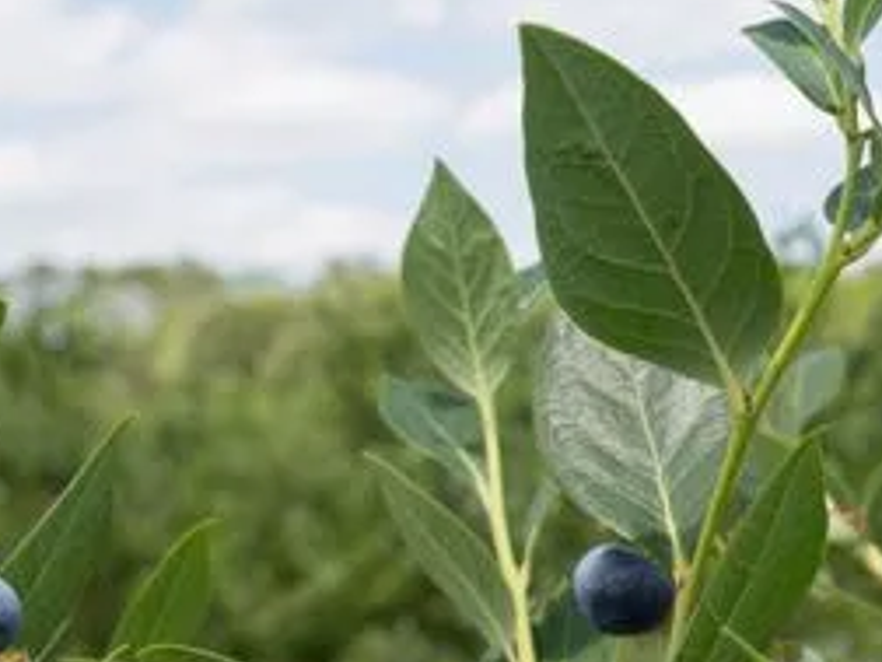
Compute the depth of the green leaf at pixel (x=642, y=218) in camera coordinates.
44.9 cm

